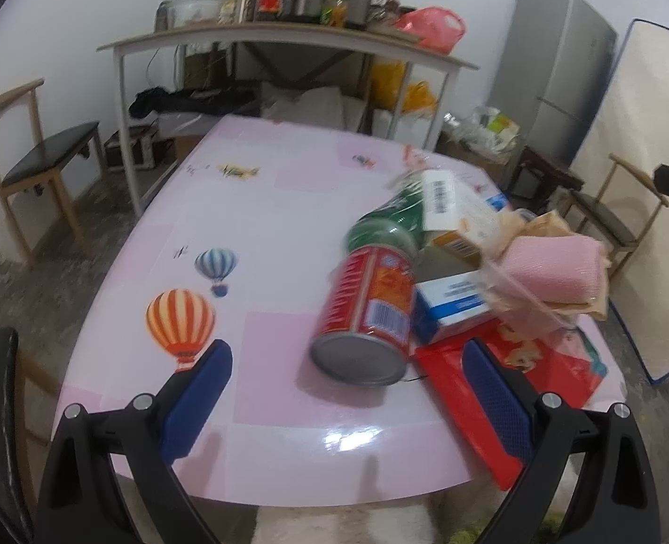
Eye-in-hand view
[request] Is the point at (449, 297) more than 40cm from where the picture was taken? Reply YES or NO.
[reply] NO
[request] Locate the red can with one point.
[reply] (367, 318)
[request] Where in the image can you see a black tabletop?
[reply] I can't see the black tabletop here.
[request] At which pixel can you see any tabletop, and how far away, in cm?
[reply] (263, 254), 28cm
